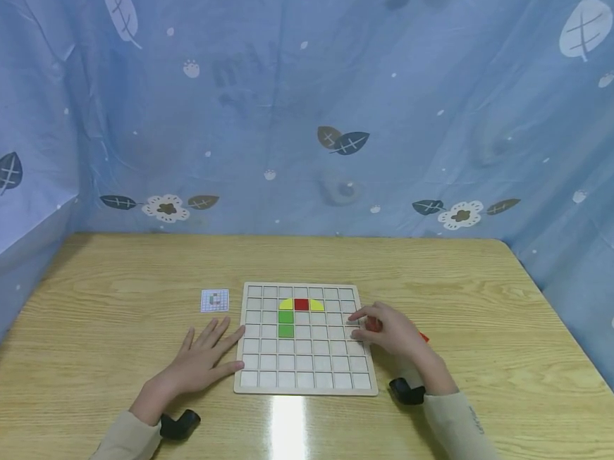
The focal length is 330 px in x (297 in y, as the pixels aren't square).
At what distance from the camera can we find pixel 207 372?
46.1cm

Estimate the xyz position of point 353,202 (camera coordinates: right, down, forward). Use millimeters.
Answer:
(93, -61, 681)

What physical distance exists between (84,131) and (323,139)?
0.404 metres

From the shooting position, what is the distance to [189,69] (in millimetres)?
441

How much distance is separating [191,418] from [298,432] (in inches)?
6.03

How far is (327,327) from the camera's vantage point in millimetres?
584

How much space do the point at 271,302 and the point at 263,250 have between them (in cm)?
14.3

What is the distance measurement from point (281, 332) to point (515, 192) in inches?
22.19

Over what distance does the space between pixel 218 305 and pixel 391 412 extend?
1.112 ft

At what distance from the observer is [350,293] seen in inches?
25.43

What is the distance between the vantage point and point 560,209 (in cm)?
68.2

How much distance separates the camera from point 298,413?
1.568 feet

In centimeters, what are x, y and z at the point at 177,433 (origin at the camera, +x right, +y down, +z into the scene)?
(-17.5, 30.7, 42.3)

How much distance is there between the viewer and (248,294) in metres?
0.616

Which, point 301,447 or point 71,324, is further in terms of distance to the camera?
point 71,324

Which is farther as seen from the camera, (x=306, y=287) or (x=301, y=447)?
(x=306, y=287)

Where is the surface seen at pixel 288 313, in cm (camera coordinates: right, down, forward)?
(-3.5, 16.9, 59.1)

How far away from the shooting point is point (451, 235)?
2.581 feet

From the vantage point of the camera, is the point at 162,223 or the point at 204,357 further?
the point at 162,223

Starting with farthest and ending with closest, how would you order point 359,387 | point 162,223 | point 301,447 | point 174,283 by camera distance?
point 162,223 → point 174,283 → point 359,387 → point 301,447

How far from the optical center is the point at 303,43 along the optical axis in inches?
17.09

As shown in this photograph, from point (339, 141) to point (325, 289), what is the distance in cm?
30.6

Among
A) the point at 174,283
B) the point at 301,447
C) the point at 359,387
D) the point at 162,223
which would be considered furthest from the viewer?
the point at 162,223
